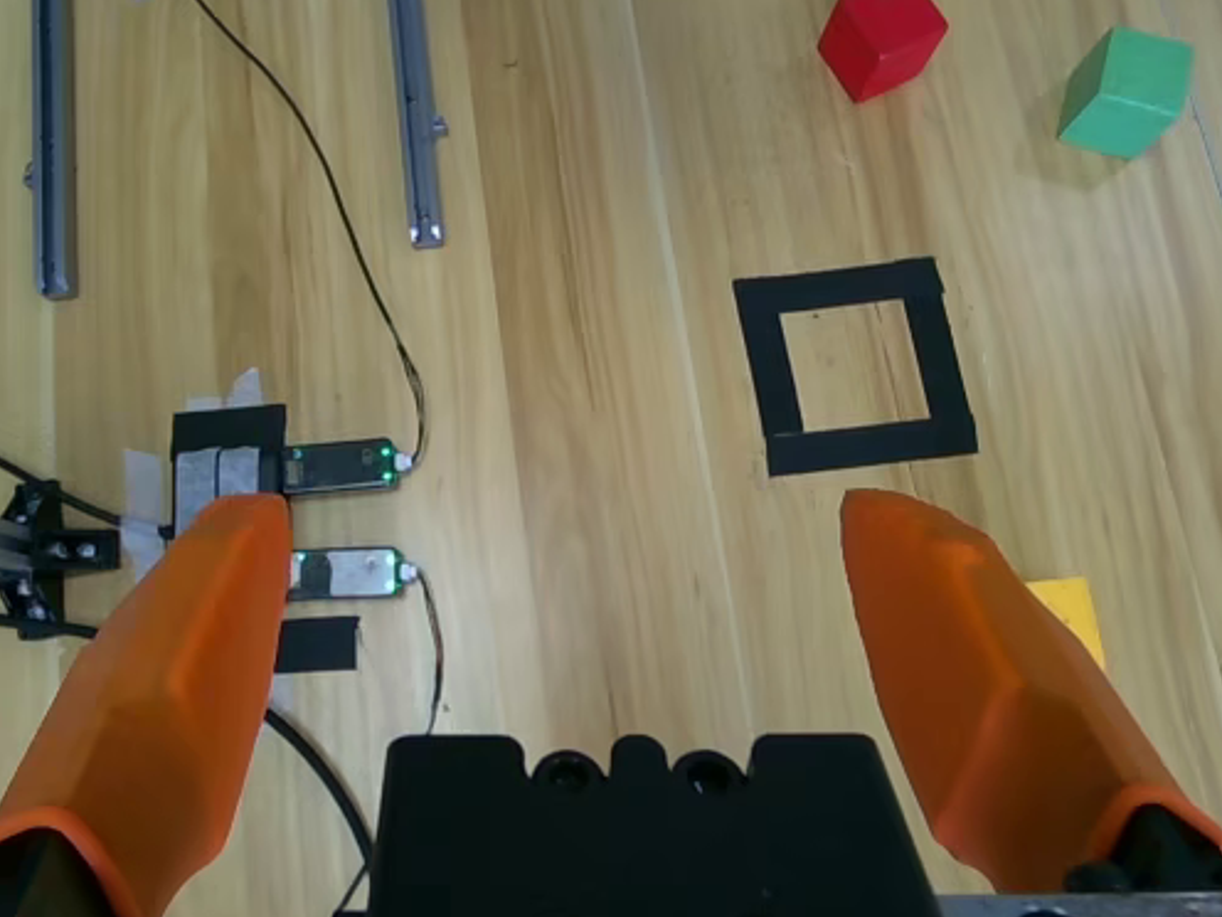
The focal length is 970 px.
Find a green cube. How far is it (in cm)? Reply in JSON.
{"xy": [1129, 87], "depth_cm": 45.7}
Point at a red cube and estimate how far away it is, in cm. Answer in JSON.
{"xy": [888, 25], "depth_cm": 46.6}
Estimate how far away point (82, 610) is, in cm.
45.6
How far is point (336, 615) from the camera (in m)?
0.452
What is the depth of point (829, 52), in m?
0.504
